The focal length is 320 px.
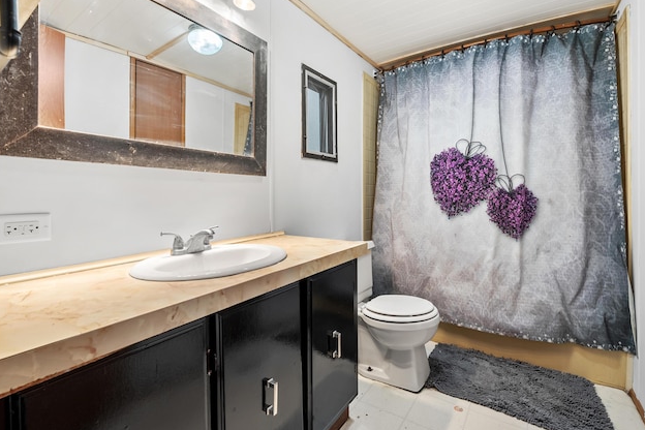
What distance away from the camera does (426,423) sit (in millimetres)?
1599

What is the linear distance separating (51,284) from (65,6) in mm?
877

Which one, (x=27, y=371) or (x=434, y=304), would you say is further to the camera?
(x=434, y=304)

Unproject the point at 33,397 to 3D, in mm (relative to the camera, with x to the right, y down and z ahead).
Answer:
(-493, 311, 539)

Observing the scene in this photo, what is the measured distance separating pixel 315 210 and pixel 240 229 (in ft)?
2.00

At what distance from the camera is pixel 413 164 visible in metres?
2.44

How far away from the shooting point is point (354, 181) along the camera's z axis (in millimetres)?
2516

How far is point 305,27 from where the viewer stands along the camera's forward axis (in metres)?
1.97

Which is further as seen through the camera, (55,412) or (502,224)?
(502,224)

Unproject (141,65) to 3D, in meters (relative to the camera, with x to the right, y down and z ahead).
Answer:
(-0.69, -0.57, 1.19)

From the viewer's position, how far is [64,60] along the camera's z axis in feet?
3.30

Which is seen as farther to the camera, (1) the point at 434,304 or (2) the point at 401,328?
(1) the point at 434,304

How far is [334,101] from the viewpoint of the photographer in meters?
2.25

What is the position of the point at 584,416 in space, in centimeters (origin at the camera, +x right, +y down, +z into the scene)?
(133, 102, 161)

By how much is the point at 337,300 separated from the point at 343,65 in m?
1.77

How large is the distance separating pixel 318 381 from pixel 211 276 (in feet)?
2.27

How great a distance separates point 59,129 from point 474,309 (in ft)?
7.89

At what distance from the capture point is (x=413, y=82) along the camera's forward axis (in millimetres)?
2454

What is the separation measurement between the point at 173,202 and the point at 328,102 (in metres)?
1.33

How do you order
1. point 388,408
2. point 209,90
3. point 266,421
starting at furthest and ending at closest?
point 388,408 > point 209,90 > point 266,421

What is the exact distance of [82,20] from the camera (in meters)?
1.04

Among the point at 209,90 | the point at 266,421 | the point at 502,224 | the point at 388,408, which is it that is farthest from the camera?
the point at 502,224

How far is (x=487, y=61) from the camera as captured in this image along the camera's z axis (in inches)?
85.1
